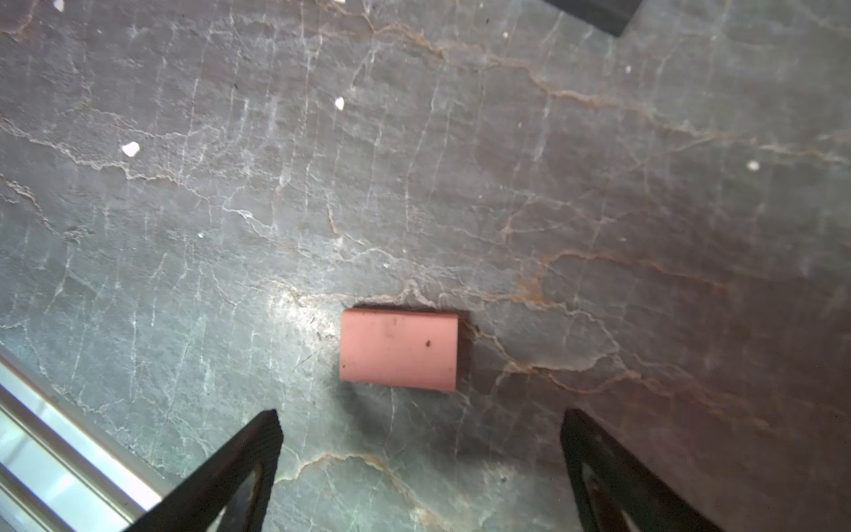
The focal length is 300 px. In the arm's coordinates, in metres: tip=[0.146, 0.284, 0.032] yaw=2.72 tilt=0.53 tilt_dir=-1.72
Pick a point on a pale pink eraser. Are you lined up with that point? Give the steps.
Pale pink eraser: at (397, 348)
Where the gripper would land: (430, 401)
Error right in the image ≈ -0.011 m
Error up in the image ≈ 0.021 m
Image right, in the arm's axes = (cos(yaw), sin(yaw)) = (cos(2.72), sin(2.72)) = (-0.912, 0.409)
Image up, in the arm's axes = (-sin(yaw), cos(yaw)) = (-0.409, -0.912)
Move = error right × image right + error up × image up = -0.011 × (-0.912, 0.409) + 0.021 × (-0.409, -0.912) = (0.001, -0.024) m
Target = tip + move = (0.146, 0.284) + (0.001, -0.024) = (0.147, 0.260) m
Length of the move = √(0.001² + (-0.024)²) = 0.024 m
Lined up (within 0.02 m)? 0.024 ≥ 0.02, so no
